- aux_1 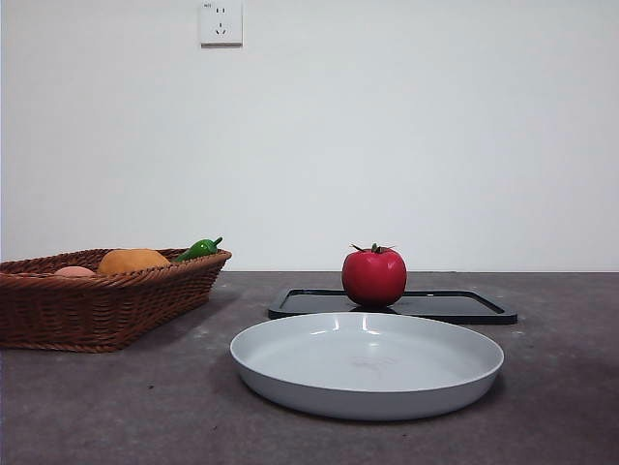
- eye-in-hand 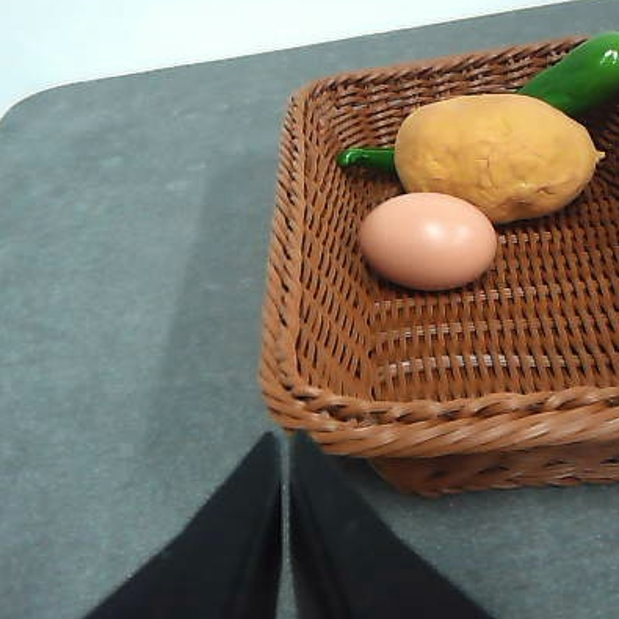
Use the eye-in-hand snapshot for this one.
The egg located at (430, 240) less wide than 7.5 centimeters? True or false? True.
